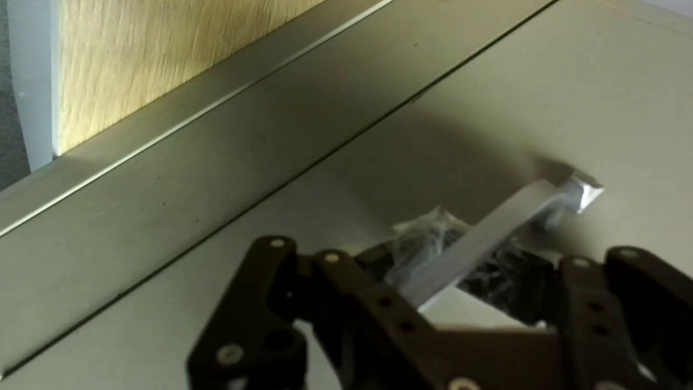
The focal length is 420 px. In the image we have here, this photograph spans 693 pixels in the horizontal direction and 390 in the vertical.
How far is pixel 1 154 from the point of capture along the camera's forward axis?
1.08m

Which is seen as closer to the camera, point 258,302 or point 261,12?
point 258,302

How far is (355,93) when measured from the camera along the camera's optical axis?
0.25 m

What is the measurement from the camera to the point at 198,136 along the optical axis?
25.2cm

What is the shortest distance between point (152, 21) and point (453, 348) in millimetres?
266

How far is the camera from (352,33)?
0.28 m

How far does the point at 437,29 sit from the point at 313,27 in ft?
0.28

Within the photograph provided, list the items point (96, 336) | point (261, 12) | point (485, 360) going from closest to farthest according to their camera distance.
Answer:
point (485, 360)
point (96, 336)
point (261, 12)

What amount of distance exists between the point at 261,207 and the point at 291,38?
0.14 meters

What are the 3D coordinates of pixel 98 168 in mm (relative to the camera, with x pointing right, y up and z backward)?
(-149, 16, -254)

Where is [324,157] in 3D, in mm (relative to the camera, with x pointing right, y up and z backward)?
(-11, 20, -222)

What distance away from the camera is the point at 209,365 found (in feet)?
0.26

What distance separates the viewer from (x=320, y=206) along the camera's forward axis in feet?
0.67

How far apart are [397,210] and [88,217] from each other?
17.0cm

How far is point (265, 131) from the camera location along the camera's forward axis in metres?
0.24

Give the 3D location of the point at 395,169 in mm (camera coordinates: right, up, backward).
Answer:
(25, 13, -208)

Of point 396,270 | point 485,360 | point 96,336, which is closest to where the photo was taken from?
point 485,360

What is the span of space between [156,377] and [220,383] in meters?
0.12

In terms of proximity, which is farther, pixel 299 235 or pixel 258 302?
pixel 299 235

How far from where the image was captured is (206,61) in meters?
0.29

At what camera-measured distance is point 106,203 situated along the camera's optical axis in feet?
0.77

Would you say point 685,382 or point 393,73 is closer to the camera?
point 685,382

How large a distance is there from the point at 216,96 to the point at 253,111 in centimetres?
3.3
